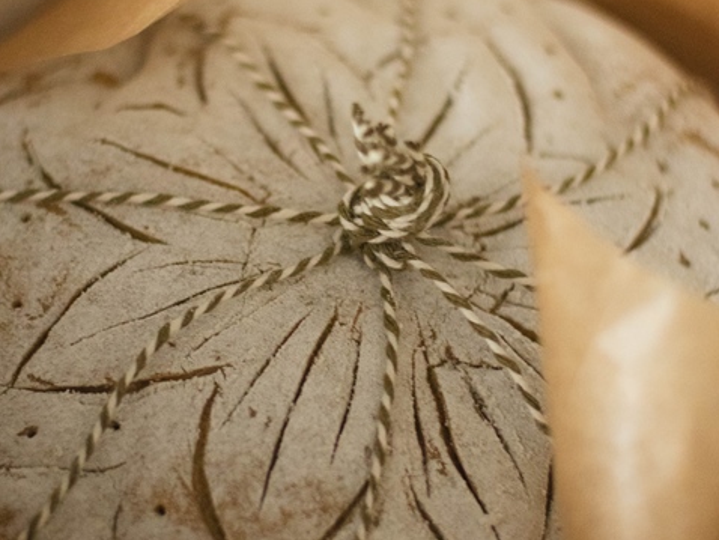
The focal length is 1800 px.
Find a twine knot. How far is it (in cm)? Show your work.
Position in the image: (391, 191)
Endpoints: (385, 121), (396, 268)
Size in pixels = √((396 - 385)² + (268 - 121)²) = 147 px
Real size ≈ 3.3 cm
Depth = focal length × real size / size in pixels = 1800 × 3.3 / 147 = 40.4 cm
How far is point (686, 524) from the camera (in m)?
0.36
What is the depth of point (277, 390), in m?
0.40
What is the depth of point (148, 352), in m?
0.40
